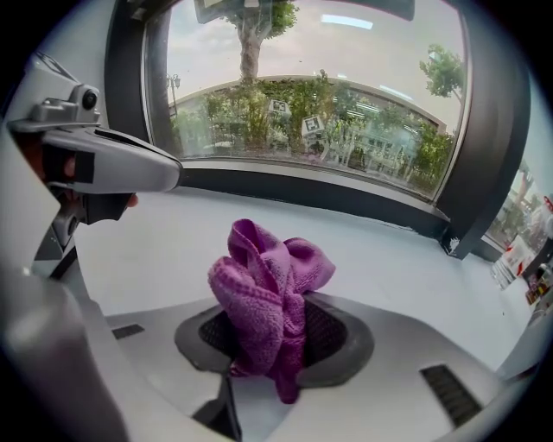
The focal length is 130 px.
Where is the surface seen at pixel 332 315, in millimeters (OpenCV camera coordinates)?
(29, 47, 57)

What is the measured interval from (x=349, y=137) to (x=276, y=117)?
154 millimetres

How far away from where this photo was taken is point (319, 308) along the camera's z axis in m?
0.066

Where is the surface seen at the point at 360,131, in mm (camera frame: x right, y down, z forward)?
(165, -181, 196)

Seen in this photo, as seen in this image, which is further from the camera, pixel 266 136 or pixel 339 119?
pixel 266 136

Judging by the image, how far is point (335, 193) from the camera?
0.198 metres

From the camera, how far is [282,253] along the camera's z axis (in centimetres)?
9.1

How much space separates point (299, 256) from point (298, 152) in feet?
0.769

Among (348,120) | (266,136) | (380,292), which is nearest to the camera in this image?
(380,292)

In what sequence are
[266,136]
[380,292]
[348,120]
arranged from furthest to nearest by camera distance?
[266,136]
[348,120]
[380,292]

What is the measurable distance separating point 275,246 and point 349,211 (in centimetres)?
17.1

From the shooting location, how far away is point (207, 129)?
0.930 ft

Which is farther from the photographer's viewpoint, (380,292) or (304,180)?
(304,180)

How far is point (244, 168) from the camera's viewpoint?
22.1 cm

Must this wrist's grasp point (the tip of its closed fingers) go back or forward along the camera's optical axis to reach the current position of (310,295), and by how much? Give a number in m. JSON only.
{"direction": "back", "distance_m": 0.025}

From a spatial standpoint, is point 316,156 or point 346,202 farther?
point 316,156

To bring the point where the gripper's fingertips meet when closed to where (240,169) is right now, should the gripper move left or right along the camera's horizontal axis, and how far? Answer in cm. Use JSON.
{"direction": "left", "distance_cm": 5.8}

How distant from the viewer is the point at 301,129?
231mm

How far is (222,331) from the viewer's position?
0.062 m

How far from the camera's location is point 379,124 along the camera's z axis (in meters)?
0.174

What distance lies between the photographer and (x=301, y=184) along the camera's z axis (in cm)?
20.6

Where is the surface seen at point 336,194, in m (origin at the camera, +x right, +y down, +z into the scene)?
(0.098, -0.049, 0.198)

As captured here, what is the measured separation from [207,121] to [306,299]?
16.86 inches

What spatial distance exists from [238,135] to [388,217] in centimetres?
35.8

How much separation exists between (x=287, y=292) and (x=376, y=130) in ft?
1.021

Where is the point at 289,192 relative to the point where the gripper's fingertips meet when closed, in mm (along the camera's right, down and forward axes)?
(29, -108, 115)

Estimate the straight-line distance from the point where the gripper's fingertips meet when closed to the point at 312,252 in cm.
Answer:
4.8
